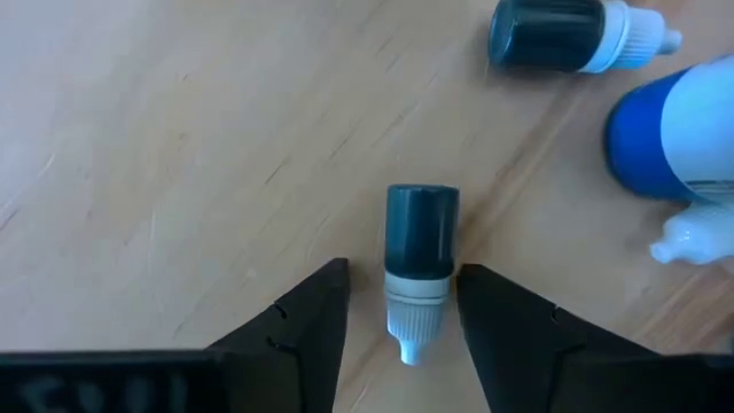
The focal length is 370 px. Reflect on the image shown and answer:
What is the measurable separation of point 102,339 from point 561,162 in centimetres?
14.0

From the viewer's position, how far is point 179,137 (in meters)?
0.103

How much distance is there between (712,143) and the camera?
0.267ft

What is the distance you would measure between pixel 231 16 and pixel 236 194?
49 millimetres

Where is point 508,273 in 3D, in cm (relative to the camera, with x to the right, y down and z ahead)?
(4.0, 1.8, 10.7)

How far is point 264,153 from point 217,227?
2.5 cm

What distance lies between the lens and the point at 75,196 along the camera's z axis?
103 mm

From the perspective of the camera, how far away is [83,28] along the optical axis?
10.1 centimetres

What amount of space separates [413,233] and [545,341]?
0.037m

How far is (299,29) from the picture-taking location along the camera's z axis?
0.102 meters

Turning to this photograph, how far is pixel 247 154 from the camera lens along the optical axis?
103 millimetres

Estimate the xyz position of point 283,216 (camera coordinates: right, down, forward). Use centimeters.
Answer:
(-2.4, 0.2, 10.4)

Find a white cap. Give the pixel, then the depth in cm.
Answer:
(415, 316), 9.3 cm

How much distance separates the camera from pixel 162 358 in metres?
0.034

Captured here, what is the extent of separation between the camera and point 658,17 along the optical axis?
0.090 meters
